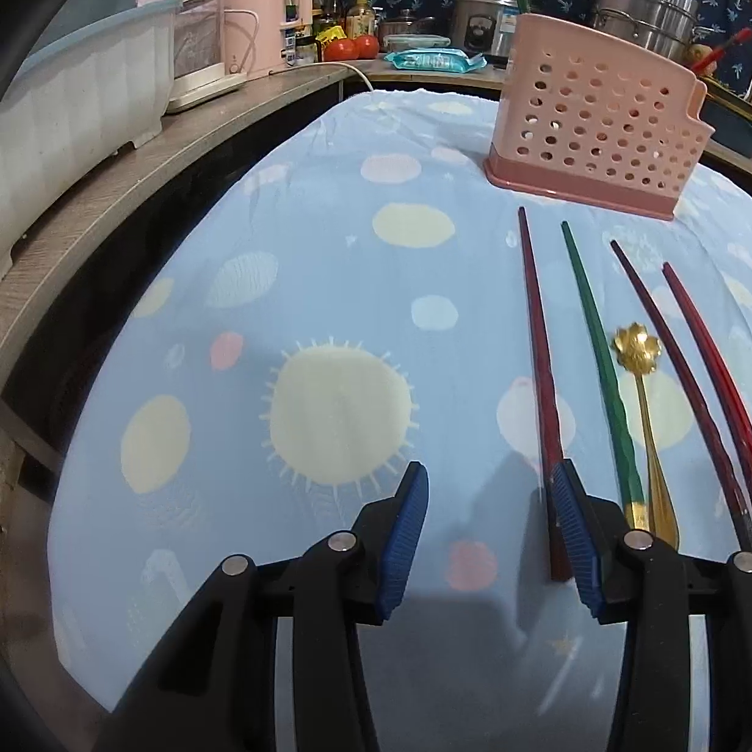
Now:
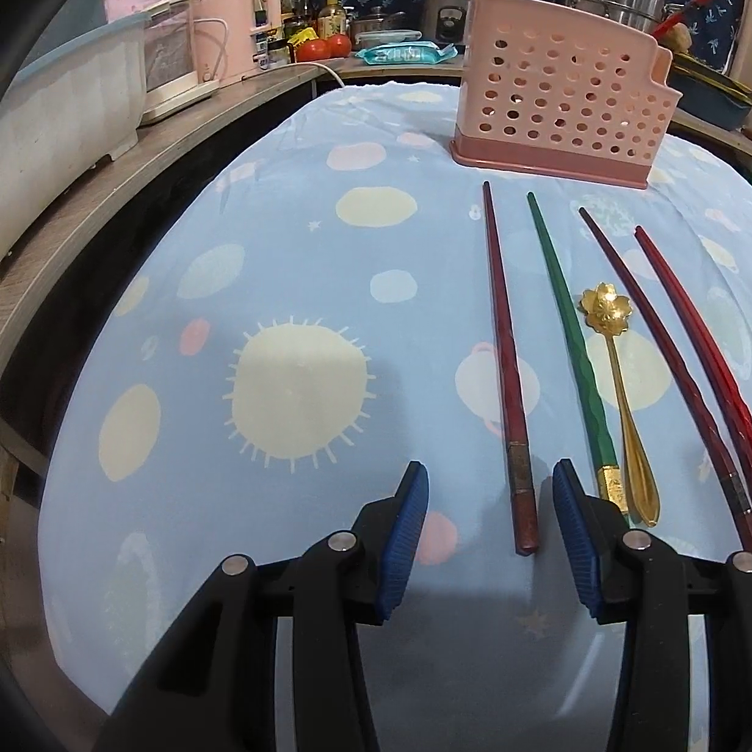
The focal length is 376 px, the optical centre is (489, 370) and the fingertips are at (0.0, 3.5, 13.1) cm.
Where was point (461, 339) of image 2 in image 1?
[501, 373]
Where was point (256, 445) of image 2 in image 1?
[296, 469]
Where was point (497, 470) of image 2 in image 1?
[534, 503]
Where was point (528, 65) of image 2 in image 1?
[570, 92]
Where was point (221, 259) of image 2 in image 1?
[252, 267]
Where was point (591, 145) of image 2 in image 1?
[623, 175]
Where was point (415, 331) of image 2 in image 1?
[456, 362]
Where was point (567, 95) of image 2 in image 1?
[605, 125]
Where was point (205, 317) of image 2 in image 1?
[237, 330]
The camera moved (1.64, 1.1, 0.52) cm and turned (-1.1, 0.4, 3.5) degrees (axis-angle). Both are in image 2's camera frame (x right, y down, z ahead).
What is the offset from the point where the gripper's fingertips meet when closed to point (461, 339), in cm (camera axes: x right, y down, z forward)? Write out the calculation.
Match in image 1: (501, 373)
Lens distortion: small
Corrected for the turn = (501, 373) rotated by (1.1, -0.4, -3.5) degrees = (498, 365)
Shift in x = 498 - 461 = 37 px
Pixels from centre = 498 - 489 = 9 px
Depth = (focal length * move right - pixels from centre * move ahead) / shift = (376 * 1.64 - 9 * 0.52) / 37 = (616.64 - 4.68) / 37 = 611.96 / 37 = 16.5 cm
Right of the camera = (x - centre x) * depth / focal length = (461 - 489) * 16.5 / 376 = -1.2 cm
Down from the camera = (y - centre y) * depth / focal length = (339 - 370) * 16.5 / 376 = -1.4 cm
Offset = (right, down, depth) - fingertips = (-1.2, -1.4, 16.5) - (0.0, 3.5, 13.1) = (-1.2, -4.9, 3.4) cm
Between the fingers? no
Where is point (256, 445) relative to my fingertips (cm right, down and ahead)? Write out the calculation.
Match in image 1: (296, 469)
Lens distortion: too large to triangulate
Depth by eye ≈ 11.9 cm
Right of the camera ≈ -8.7 cm
Down from the camera ≈ 2.8 cm
Offset = (right, down, depth) - fingertips = (-8.7, 2.8, 11.9) - (0.0, 3.5, 13.1) = (-8.7, -0.7, -1.2) cm
Between the fingers? no
